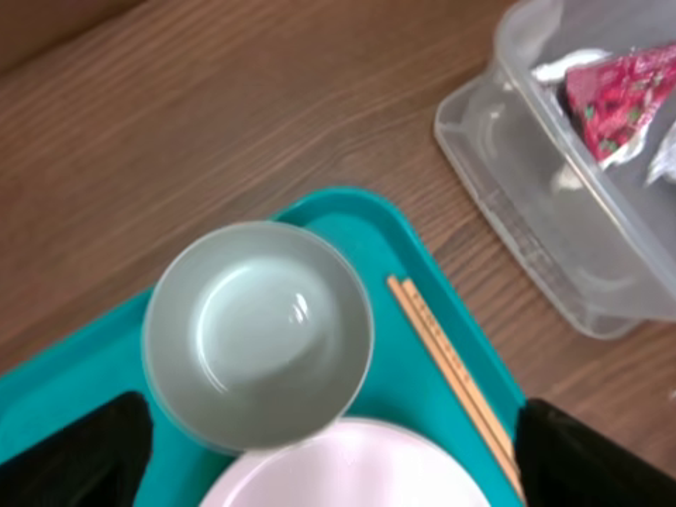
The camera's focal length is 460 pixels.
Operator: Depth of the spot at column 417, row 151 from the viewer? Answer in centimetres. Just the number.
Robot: 31.4
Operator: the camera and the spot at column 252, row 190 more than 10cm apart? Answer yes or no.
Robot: yes
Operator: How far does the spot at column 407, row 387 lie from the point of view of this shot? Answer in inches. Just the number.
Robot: 11.2
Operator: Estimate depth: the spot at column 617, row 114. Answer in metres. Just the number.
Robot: 0.272
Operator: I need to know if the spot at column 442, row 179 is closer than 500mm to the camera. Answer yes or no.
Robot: yes
